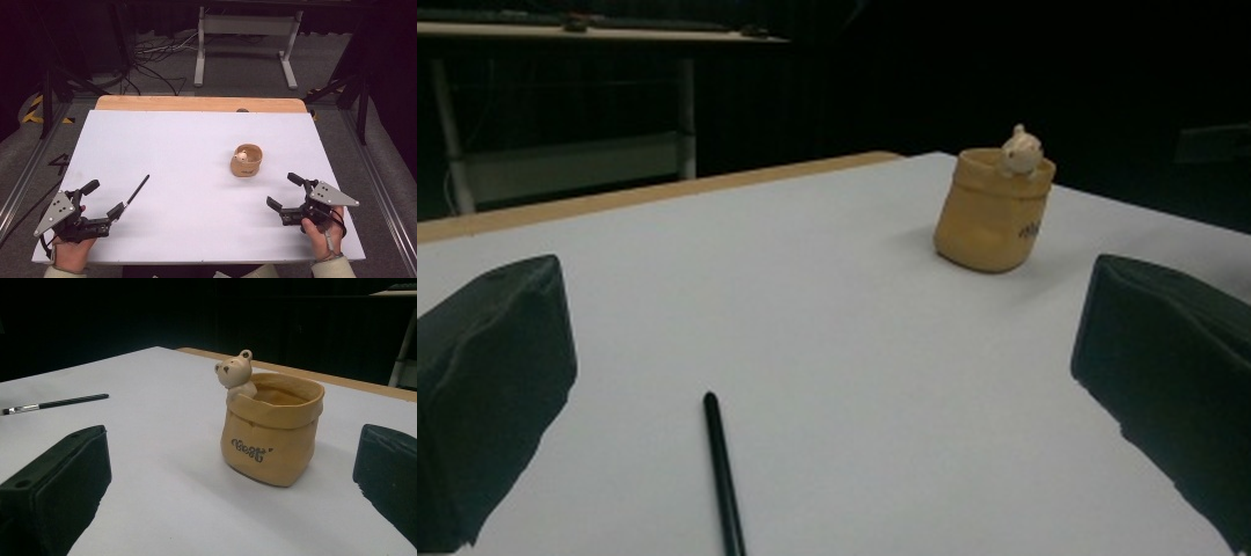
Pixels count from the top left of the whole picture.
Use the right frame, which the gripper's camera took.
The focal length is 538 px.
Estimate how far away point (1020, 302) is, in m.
0.374
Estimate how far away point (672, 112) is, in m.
1.967
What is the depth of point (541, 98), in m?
1.737
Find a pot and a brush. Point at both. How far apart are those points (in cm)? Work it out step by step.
Pot: at (991, 208), depth ≈ 39.1 cm
Brush: at (722, 482), depth ≈ 21.2 cm
Offset across the image ≈ 22.4 cm
Depth offset = 39.1 − 21.2 = 17.9 cm
Straight-line distance = √(offset across the image² + depth offset²) = √(22.4² + 17.9²) = 28.7 cm
